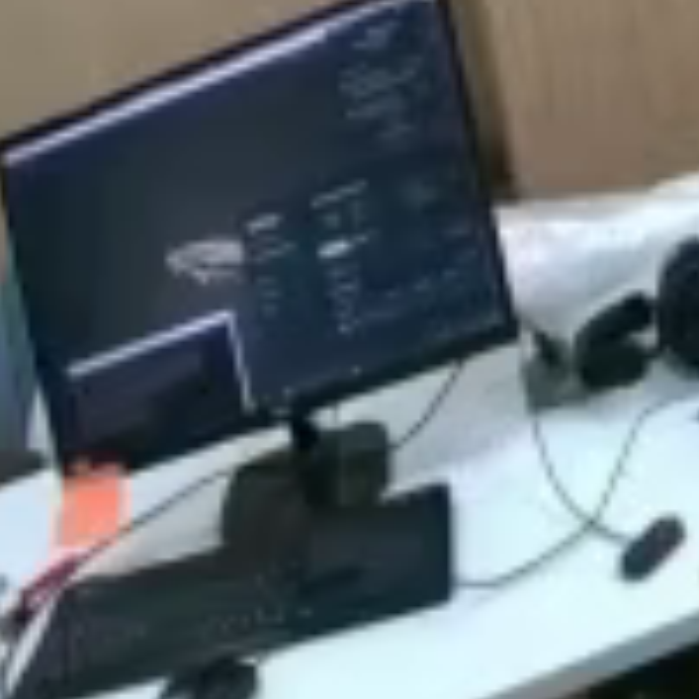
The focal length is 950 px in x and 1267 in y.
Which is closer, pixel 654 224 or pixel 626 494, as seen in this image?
pixel 626 494

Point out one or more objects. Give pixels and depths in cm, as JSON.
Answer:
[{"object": "monitor", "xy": [259, 211], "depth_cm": 106.3}]

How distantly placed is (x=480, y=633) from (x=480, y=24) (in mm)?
1941

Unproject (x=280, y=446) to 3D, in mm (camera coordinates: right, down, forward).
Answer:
(-89, 92, 1229)

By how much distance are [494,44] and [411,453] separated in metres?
1.58

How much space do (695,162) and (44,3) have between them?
183.8 centimetres

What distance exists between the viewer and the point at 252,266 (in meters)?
1.07

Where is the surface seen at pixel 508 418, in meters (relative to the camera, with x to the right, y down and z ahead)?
(0.184, 0.059, 1.122)

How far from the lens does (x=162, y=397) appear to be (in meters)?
1.09

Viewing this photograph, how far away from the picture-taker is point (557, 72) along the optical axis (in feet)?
8.26

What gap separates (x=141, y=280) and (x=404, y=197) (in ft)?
1.01

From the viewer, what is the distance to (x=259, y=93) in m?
1.05

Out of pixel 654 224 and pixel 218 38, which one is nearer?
pixel 654 224

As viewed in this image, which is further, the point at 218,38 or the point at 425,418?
the point at 218,38

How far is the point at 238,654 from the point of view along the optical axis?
89.4 cm

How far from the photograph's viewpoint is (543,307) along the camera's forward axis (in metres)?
1.14

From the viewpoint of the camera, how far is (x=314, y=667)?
85.5cm

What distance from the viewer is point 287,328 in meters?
1.07
